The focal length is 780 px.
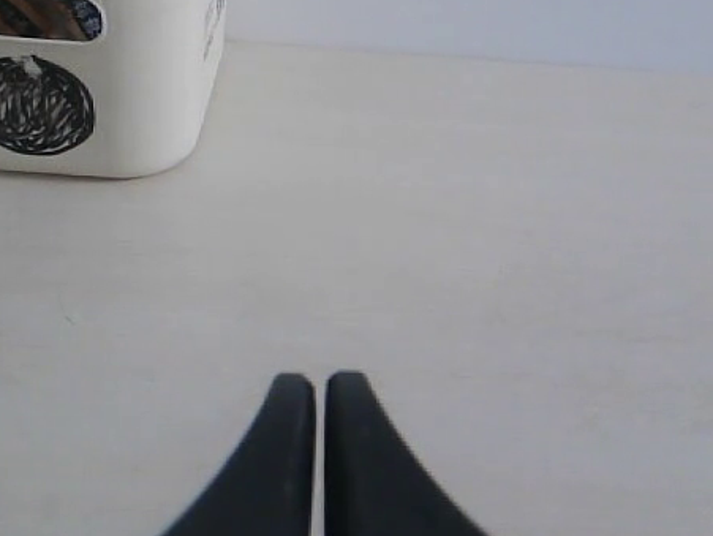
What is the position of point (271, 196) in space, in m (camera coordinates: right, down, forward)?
(-0.052, -0.043, 0.472)

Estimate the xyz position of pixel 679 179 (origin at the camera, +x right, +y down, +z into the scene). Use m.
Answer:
(0.216, -0.060, 0.532)

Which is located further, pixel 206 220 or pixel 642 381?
pixel 206 220

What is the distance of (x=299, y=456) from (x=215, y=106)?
49.5cm

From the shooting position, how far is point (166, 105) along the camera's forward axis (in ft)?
1.461

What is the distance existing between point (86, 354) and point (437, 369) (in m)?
0.163

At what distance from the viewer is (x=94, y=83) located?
419 millimetres

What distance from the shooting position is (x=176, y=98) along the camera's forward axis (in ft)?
1.471

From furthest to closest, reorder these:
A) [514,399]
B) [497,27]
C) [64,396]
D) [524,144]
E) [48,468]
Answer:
[497,27], [524,144], [514,399], [64,396], [48,468]

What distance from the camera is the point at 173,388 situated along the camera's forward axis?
0.349 m

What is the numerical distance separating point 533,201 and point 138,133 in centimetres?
24.6

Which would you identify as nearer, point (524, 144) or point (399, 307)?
point (399, 307)

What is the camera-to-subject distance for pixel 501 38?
25.48 inches

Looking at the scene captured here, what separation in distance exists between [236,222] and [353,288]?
8.6cm

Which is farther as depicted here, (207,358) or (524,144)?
(524,144)

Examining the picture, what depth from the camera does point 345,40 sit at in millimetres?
647

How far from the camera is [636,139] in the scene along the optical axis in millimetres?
572

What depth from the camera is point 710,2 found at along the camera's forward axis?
62.6 cm

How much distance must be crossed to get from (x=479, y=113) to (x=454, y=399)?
0.950ft

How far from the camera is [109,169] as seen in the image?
46.0cm

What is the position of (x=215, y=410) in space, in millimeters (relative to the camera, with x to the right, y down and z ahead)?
(-61, 61, 341)

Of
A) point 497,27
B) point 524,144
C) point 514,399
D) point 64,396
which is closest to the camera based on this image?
point 64,396

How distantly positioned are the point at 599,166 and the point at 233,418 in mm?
324
